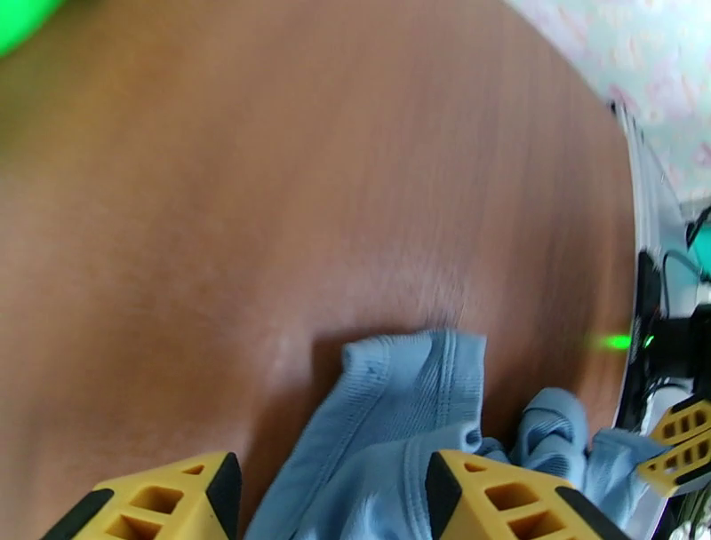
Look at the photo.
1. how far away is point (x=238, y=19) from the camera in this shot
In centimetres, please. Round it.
approximately 14 centimetres
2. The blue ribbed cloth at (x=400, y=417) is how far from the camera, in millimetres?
approximately 150 millimetres
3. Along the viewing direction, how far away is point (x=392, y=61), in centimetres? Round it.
approximately 17 centimetres
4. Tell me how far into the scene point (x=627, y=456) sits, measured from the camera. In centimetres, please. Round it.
approximately 14 centimetres
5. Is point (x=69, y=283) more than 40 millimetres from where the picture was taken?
yes
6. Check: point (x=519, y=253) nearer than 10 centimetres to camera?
no
